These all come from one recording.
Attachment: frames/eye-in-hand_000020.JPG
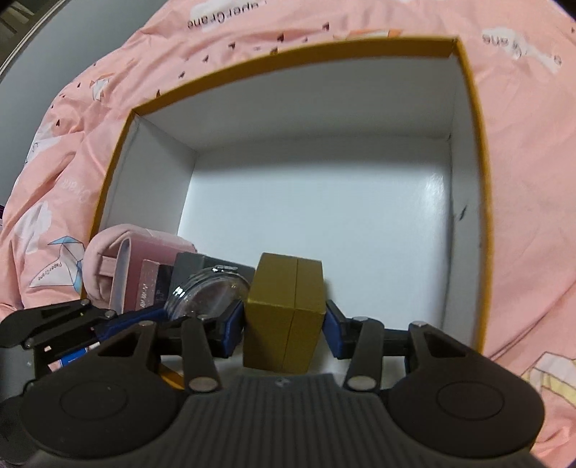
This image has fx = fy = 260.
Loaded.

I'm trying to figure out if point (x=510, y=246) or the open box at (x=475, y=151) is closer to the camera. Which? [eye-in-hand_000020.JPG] the open box at (x=475, y=151)
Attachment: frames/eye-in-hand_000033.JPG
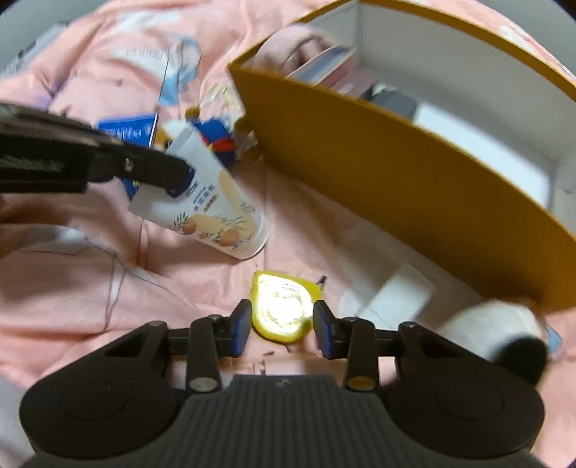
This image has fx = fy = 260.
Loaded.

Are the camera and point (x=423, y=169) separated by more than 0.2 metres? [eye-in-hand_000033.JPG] no
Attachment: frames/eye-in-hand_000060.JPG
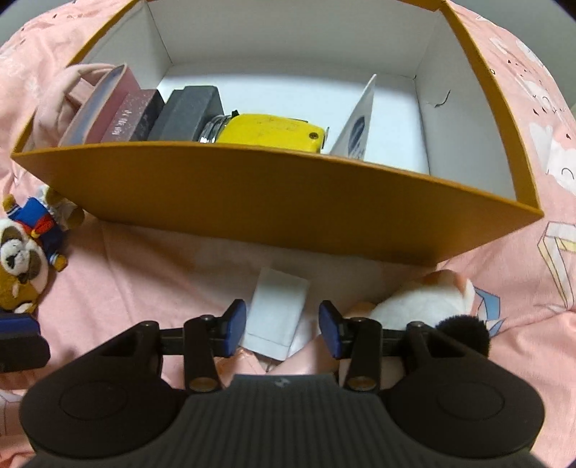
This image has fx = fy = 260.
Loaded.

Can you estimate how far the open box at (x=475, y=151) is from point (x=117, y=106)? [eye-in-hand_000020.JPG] 0.536 metres
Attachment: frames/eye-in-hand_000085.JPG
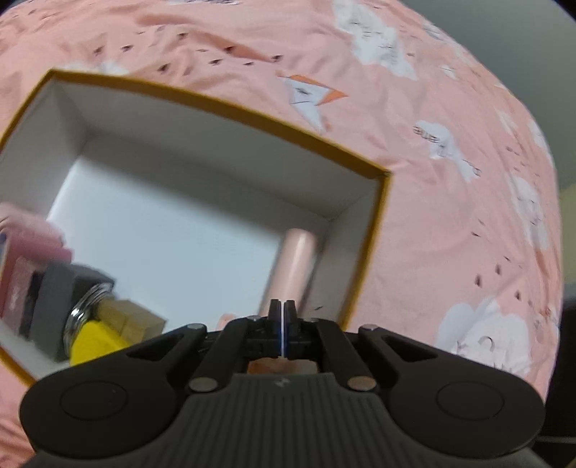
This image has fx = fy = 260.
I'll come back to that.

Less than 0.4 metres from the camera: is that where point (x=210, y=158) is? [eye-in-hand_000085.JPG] yes
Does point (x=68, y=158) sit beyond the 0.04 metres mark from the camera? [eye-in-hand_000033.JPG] yes
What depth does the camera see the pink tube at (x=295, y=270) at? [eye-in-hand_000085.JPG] 0.244 metres
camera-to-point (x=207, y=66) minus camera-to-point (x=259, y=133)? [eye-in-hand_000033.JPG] 0.066 metres
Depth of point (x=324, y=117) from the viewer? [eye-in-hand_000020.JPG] 0.196 metres
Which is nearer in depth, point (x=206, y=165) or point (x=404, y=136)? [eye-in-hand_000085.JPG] point (x=206, y=165)
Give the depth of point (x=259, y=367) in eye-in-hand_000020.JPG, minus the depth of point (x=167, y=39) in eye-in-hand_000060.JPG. -0.071 metres
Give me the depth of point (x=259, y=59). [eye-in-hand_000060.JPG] 0.232 metres
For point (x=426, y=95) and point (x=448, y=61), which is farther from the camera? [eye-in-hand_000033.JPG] point (x=426, y=95)
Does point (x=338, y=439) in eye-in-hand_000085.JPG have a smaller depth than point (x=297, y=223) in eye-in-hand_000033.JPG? yes
